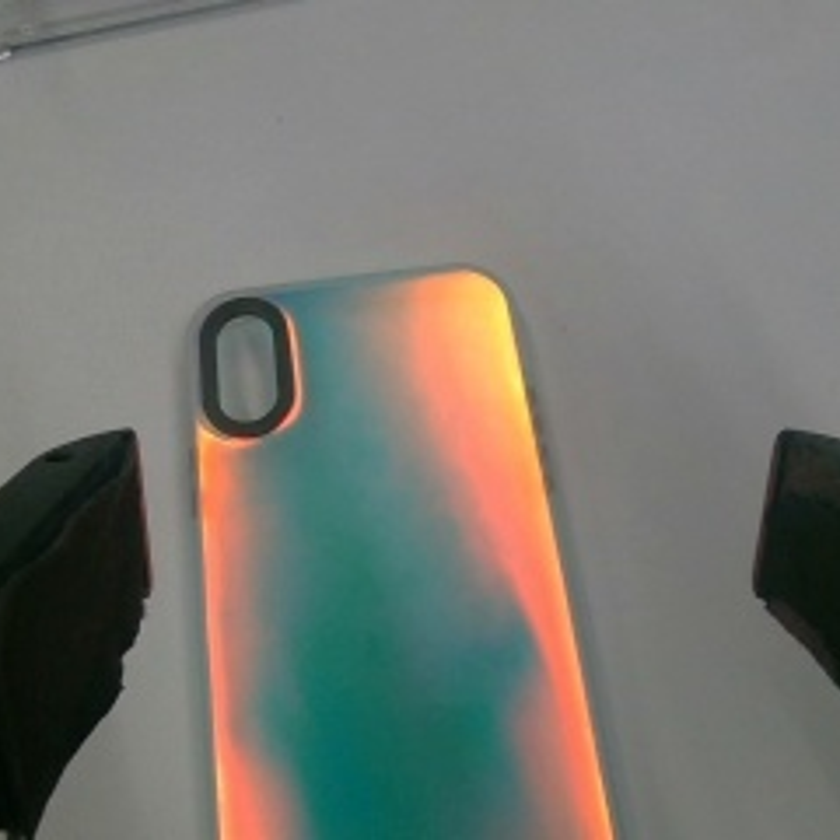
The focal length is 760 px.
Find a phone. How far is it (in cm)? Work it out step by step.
Location: (404, 726)
Edges: (203, 576), (559, 551)
Apparent size = √((559 − 203)² + (576 − 551)²) = 357 px
Real size ≈ 7.6 cm
Distance = focal length × real size / apparent size = 760 × 7.6 / 357 = 16.2 cm
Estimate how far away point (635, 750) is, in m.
0.15
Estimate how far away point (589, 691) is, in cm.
15.4
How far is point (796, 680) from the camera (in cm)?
15.6
